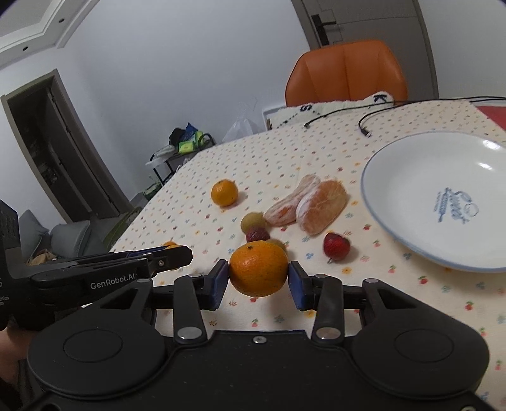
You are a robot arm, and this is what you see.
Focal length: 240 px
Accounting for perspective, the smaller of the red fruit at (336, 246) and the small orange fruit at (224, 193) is the red fruit.
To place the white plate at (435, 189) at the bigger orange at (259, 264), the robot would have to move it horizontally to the left in the image.
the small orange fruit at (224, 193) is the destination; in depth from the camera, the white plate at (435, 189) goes farther
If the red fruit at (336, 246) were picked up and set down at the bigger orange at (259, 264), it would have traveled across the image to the left.
